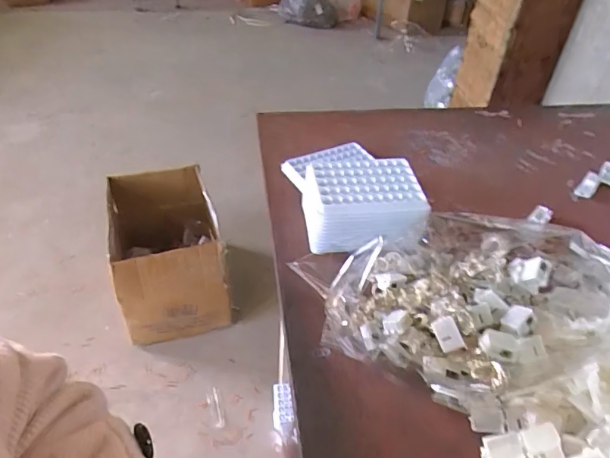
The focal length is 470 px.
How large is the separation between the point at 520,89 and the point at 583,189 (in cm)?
86.8

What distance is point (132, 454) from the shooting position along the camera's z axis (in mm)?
297

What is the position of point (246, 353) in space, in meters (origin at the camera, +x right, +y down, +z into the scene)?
(-0.161, 0.342, 1.288)

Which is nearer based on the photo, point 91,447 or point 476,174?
point 91,447

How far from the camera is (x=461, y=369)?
1.327 feet

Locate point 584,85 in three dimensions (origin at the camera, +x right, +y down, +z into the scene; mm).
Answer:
(733, -377, 1242)

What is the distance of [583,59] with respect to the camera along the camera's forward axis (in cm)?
126.7

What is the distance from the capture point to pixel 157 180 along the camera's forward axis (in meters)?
1.394

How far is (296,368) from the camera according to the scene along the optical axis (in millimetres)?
442

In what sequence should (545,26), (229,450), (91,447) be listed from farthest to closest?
(545,26) > (229,450) > (91,447)

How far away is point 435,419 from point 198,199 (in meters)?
1.136

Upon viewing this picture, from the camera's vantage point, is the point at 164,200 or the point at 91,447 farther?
the point at 164,200

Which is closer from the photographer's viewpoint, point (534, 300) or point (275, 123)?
point (534, 300)

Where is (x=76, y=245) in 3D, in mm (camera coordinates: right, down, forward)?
(-805, 58, 1649)

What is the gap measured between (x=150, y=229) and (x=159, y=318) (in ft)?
1.048

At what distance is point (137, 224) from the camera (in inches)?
55.65

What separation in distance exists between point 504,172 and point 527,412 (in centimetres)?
43.8

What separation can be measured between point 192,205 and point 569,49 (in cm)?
116.1

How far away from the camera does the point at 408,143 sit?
760 millimetres

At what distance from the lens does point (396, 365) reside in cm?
43.8

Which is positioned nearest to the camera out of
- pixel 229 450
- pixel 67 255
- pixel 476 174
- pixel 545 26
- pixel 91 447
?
pixel 91 447

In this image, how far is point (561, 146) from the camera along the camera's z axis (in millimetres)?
777

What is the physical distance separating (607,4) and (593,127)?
57.6 cm
